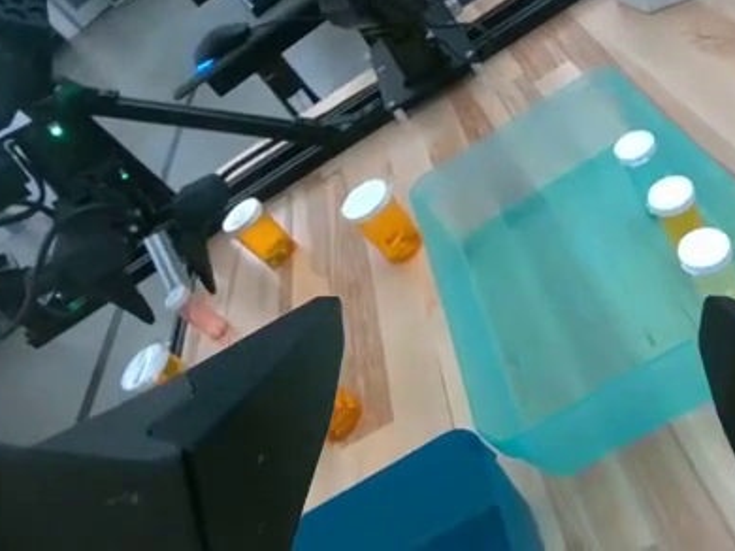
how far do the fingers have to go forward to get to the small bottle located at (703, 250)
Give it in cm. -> 20.1 centimetres from the fingertips.
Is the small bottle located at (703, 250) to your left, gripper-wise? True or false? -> false
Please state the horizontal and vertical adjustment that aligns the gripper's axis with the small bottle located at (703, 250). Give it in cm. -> Go 11.6 centimetres right and 7.3 centimetres down.
